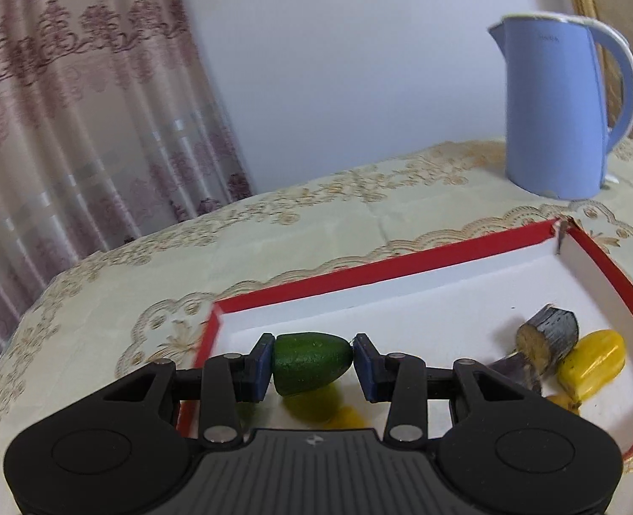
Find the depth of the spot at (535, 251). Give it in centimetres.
Somewhere near 22.5 cm.
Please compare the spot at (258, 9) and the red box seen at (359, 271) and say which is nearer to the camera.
The red box seen at (359, 271) is closer.
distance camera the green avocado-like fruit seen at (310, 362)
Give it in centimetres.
Roughly 12.6 cm.
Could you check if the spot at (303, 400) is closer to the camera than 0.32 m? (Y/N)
Y.
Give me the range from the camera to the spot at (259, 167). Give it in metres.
The spot at (259, 167) sits about 1.202 m away.
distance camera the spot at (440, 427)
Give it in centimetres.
About 14.8 cm from the camera.
